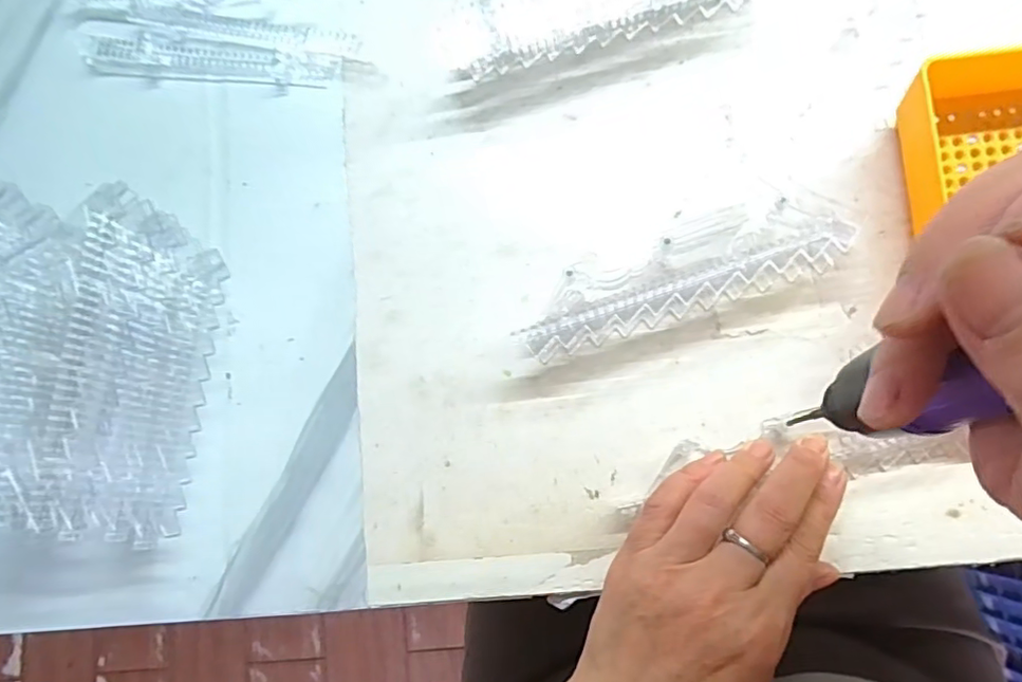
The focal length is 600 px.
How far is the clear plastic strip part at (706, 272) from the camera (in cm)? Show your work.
Edge pixels: (512, 335), (848, 219)
Real size ≈ 18.5 cm
Size in the image = √((848 - 512)² + (335 - 219)²) = 355 px
Depth = focal length · real size / size in the image = 600 · 18.5 / 355 = 31.3 cm
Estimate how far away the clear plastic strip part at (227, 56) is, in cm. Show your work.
Edge pixels: (85, 51), (340, 66)
Real size ≈ 15.7 cm
Size in the image = √((340 - 85)² + (66 - 51)²) = 255 px
Depth = focal length · real size / size in the image = 600 · 15.7 / 255 = 36.9 cm
